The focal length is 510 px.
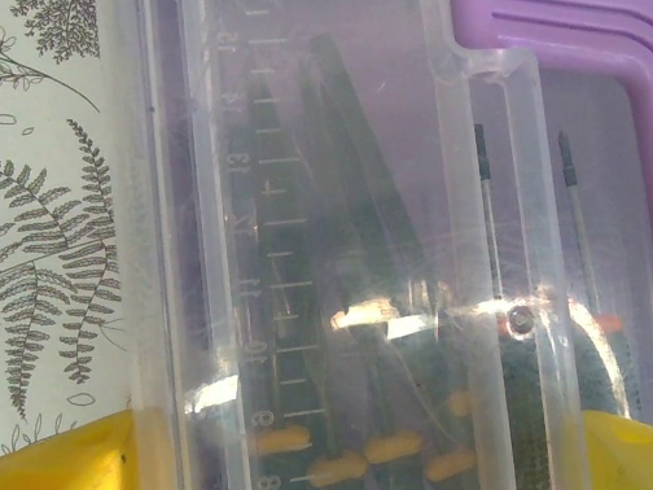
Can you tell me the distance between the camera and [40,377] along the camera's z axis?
7.55 inches

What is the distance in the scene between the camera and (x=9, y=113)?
198 millimetres

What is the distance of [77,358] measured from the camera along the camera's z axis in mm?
194

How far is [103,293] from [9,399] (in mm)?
50

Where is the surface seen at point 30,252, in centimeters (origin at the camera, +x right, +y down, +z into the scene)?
(-11.1, 0.3, 19.5)

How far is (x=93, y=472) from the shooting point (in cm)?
7.1

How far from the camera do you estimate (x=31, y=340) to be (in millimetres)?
192

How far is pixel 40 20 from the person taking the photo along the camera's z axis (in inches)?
7.95

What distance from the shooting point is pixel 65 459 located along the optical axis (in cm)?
7.1

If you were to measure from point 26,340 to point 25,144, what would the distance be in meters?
0.073

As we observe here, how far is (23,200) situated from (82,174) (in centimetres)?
2.3

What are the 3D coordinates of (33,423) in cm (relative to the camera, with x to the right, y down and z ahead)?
(-10.8, 6.6, 19.0)

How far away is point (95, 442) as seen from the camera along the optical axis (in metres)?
0.076

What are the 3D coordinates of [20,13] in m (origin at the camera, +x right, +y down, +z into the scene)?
(-0.117, -0.088, 0.201)

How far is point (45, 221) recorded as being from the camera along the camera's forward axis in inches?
7.73
